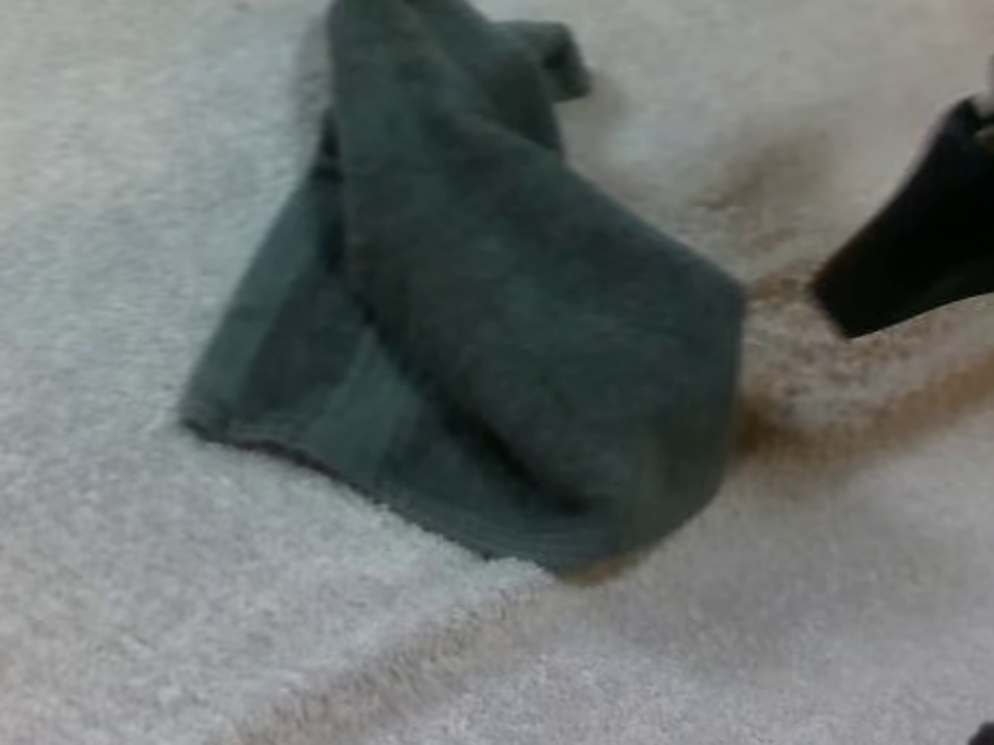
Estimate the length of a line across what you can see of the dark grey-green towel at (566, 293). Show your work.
Real size ≈ 15.6 cm
Edge pixels: (292, 194), (735, 355)
Apparent size = √((735 − 292)² + (355 − 194)²) = 471 px
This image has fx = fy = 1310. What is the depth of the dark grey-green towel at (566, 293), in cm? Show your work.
Distance = focal length × real size / apparent size = 1310 × 15.6 / 471 = 43.4 cm
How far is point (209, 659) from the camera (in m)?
0.35
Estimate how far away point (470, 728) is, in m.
0.35
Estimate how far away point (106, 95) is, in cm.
44.4
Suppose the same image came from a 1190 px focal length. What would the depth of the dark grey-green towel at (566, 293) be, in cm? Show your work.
Distance = focal length × real size / apparent size = 1190 × 15.6 / 471 = 39.4 cm
